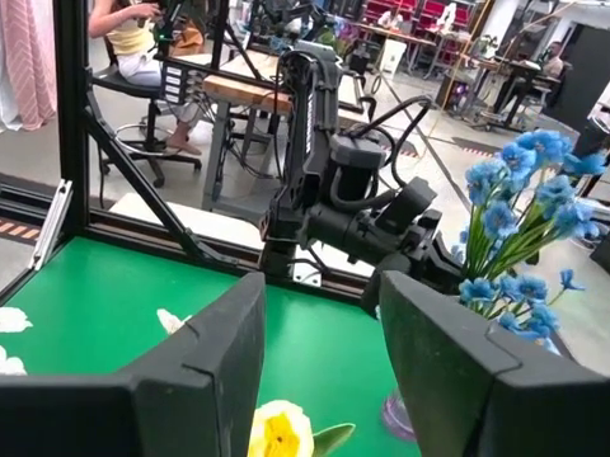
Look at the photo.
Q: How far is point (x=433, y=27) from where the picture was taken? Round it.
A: roughly 194 inches
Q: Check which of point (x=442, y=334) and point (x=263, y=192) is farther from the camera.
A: point (x=263, y=192)
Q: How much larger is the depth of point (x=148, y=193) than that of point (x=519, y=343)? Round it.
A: roughly 24 inches
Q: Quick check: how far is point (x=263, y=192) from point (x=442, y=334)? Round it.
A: roughly 91 inches
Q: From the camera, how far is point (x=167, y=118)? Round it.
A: roughly 107 inches
